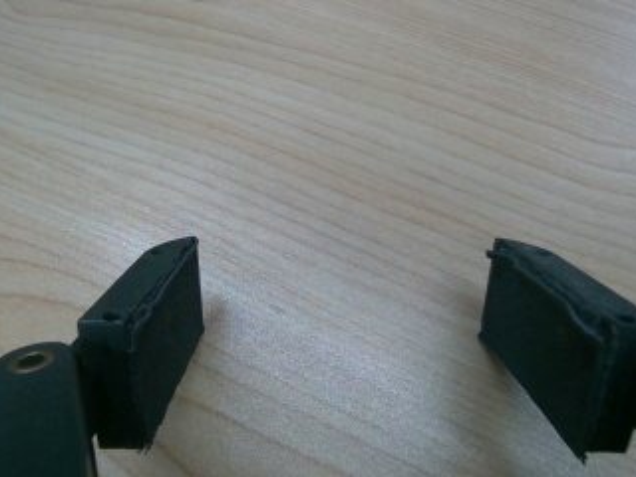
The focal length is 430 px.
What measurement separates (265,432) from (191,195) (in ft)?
0.218

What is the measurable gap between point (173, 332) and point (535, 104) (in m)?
0.132

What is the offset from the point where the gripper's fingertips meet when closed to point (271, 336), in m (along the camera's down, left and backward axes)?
(0.017, 0.017, 0.009)

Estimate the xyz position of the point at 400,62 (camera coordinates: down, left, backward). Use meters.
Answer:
(-0.062, -0.029, -0.152)

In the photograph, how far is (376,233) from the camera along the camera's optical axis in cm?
11.7

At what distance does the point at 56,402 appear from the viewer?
0.173ft

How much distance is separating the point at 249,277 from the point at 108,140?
0.066m

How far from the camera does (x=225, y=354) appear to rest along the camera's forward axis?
3.98 inches

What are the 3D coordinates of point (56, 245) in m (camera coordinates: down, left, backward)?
(0.002, 0.071, -0.114)

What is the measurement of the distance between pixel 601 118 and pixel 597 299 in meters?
0.099

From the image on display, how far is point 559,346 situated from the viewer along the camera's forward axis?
0.069 meters

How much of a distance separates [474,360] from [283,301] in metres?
0.047

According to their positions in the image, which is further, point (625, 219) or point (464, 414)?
point (625, 219)

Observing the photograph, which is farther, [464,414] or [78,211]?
[78,211]

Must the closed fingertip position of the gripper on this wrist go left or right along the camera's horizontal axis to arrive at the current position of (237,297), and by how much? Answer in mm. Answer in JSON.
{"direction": "left", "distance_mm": 26}

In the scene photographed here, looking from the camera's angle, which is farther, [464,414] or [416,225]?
[416,225]

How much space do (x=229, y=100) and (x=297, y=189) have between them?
0.043 m

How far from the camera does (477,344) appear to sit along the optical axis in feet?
0.338

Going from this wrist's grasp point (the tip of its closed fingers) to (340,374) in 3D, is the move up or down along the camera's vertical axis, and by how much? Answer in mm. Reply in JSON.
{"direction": "down", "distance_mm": 25}

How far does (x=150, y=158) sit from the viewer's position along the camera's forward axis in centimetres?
12.9

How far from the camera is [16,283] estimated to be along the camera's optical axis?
0.356ft

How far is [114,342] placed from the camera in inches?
2.37

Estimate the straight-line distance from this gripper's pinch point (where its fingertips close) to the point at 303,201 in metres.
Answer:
0.022

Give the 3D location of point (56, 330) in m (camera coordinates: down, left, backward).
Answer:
(0.023, 0.064, -0.103)

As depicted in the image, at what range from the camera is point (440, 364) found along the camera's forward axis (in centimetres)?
10.0
